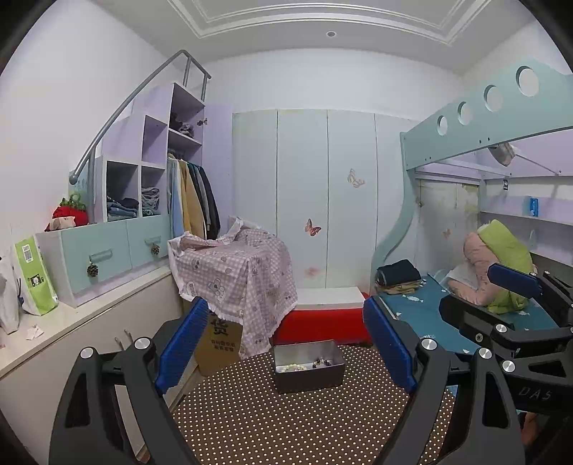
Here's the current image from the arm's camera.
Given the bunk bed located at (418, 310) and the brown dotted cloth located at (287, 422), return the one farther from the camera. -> The bunk bed.
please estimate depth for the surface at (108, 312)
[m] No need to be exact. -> Around 0.6 meters.
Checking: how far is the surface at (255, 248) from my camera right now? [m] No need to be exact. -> Around 1.3 meters.
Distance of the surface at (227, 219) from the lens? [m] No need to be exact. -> Around 1.7 meters.
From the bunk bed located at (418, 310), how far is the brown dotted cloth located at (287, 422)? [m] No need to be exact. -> Around 1.2 meters.
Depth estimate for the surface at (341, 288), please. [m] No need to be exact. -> Around 1.8 meters.
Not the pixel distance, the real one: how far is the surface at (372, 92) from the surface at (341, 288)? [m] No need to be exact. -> Around 1.7 meters.
